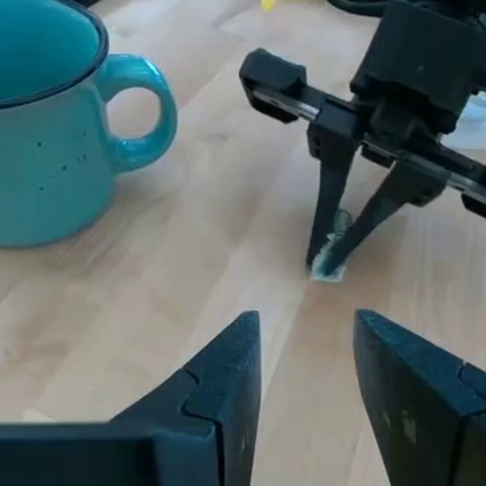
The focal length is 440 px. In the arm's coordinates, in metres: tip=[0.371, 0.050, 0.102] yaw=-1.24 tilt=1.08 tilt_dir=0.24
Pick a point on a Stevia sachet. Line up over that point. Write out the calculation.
Stevia sachet: pixel (328, 274)
Spot straight below the gripper: (245, 455)
Gap right in the image ≈ 0.046 m
Gap up in the image ≈ 0.102 m
Image right, in the arm's axes = (cos(yaw), sin(yaw)) = (cos(-1.24), sin(-1.24)) = (0.325, -0.946)
Image up, in the arm's axes = (-sin(yaw), cos(yaw)) = (0.946, 0.325)
Move = gap right * image right + gap up * image up = 0.046 * (0.325, -0.946) + 0.102 * (0.946, 0.325) = (0.111, -0.010) m
Target = tip + move = (0.371, 0.050) + (0.111, -0.010) = (0.482, 0.040) m
Distance to move = sqrt(0.111^2 + (-0.010)^2) = 0.111 m
Already lined up (within 0.02 m)? 0.111 >= 0.02, so no
